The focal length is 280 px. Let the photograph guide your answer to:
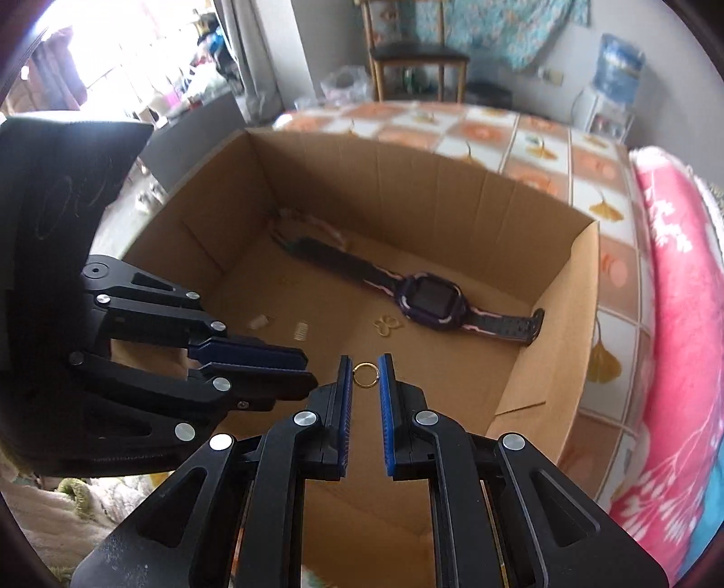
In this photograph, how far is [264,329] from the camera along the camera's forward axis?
21.4cm

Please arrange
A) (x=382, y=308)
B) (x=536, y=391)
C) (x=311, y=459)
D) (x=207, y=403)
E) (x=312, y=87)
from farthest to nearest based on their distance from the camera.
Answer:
1. (x=312, y=87)
2. (x=382, y=308)
3. (x=536, y=391)
4. (x=207, y=403)
5. (x=311, y=459)

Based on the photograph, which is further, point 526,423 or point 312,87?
point 312,87

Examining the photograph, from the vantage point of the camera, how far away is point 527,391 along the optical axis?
12.7cm

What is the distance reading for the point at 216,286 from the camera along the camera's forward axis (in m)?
0.236

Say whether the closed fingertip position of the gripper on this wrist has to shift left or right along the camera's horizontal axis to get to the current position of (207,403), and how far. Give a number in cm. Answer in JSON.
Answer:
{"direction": "left", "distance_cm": 6.3}

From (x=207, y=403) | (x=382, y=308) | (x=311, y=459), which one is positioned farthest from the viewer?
(x=382, y=308)

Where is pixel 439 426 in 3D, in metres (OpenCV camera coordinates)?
(0.019, 0.036, 0.071)

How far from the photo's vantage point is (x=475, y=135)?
0.967 feet

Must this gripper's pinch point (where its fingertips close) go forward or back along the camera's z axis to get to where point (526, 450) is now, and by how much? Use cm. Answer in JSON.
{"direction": "back", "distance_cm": 7.2}

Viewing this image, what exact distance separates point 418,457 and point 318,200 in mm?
227

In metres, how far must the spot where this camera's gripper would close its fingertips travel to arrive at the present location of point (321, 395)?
0.044

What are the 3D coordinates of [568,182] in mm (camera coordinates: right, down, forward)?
(217, -127, 230)

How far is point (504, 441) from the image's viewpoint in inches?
2.43

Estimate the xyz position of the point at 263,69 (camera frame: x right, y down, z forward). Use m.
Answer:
(-0.574, -1.224, 1.038)

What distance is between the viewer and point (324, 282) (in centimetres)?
23.1

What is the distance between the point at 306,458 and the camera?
0.063 m

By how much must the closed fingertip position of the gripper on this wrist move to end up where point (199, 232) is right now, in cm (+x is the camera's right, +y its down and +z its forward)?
(-14.4, -9.1, 6.9)

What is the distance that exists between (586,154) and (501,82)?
1377 mm

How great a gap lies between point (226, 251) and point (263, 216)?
0.054 metres

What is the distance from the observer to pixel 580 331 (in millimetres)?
95

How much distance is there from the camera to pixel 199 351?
0.362 feet

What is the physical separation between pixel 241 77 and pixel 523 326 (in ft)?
5.371

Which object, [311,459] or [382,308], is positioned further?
[382,308]

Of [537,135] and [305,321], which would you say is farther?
[537,135]

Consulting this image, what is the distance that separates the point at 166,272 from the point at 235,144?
121 mm

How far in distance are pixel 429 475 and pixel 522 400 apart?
9.2cm
